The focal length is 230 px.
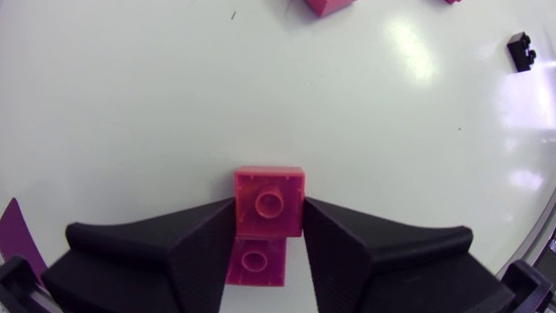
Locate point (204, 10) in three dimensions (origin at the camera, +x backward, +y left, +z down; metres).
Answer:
(-0.113, 0.044, -0.087)

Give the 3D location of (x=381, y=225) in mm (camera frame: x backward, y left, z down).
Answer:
(-62, -31, 21)

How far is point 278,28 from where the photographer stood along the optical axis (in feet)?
0.378

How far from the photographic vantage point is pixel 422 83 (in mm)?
120

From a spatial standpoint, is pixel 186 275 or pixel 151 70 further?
pixel 151 70

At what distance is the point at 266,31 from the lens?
0.378 feet

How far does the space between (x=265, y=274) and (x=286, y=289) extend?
0.118 feet

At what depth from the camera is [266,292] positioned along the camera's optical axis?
0.133m

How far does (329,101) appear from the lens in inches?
4.74

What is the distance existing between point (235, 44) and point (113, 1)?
111mm

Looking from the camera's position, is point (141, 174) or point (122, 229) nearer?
point (122, 229)

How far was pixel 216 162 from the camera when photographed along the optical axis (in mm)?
123

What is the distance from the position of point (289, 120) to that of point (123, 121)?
0.338 ft

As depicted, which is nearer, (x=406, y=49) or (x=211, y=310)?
(x=211, y=310)

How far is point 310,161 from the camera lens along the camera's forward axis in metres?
0.124

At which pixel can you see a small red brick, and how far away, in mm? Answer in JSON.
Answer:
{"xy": [269, 202], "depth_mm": 101}

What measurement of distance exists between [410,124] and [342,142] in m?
0.047

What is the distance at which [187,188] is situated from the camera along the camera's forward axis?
0.125m
